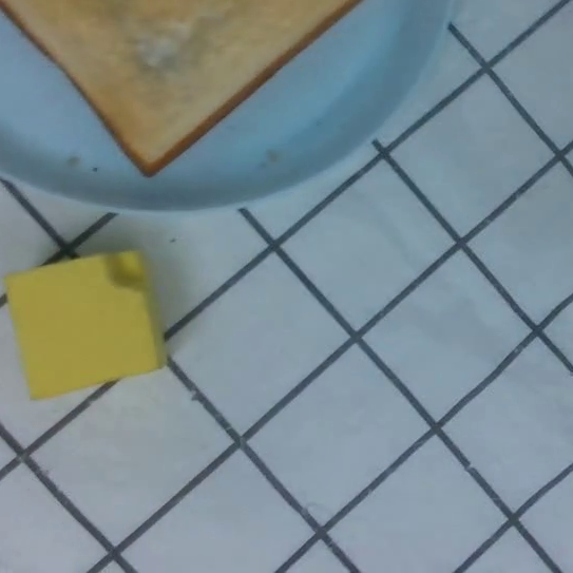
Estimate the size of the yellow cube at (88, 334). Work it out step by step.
True size ≈ 3.5 cm
Endpoints: (70, 259), (101, 383)
Size in pixels = √((101 - 70)² + (383 - 259)²) = 128 px
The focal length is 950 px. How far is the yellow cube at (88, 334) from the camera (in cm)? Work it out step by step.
Depth = focal length · true size / size in pixels = 950 · 3.5 / 128 = 26.0 cm
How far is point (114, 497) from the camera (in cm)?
29.1
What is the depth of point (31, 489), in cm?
28.7
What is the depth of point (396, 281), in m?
0.316
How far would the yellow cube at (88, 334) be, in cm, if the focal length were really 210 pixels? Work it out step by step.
Depth = focal length · true size / size in pixels = 210 · 3.5 / 128 = 5.7 cm
